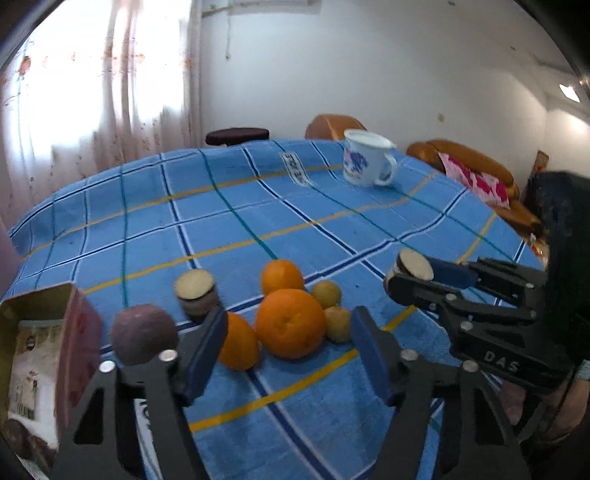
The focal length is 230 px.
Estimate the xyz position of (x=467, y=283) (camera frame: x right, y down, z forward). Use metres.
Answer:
(0.137, 0.024, 0.132)

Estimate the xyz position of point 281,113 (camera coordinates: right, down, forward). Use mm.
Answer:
(-73, -1497, 2099)

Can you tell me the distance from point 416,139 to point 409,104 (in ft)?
1.473

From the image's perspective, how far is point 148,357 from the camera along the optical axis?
0.107 m

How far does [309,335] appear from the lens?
0.133m

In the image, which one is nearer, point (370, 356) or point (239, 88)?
point (370, 356)

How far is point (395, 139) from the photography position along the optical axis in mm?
2208

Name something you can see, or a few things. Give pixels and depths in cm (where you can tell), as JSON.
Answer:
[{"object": "dark stool", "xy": [238, 136], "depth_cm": 176.7}, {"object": "open pink tin", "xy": [79, 336]}, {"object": "whole purple fruit", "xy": [144, 332], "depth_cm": 10.6}]

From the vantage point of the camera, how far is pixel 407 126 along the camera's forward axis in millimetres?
2095

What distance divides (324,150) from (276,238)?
29.8cm

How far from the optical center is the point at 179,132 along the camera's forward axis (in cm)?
166.2

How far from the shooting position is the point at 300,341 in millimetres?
131

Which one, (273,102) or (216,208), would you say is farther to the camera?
(273,102)

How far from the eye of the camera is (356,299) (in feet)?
0.626

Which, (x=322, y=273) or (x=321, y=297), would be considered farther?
(x=322, y=273)

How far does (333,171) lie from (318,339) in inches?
15.24

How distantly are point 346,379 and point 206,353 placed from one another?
101 mm

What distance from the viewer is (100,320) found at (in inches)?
5.51
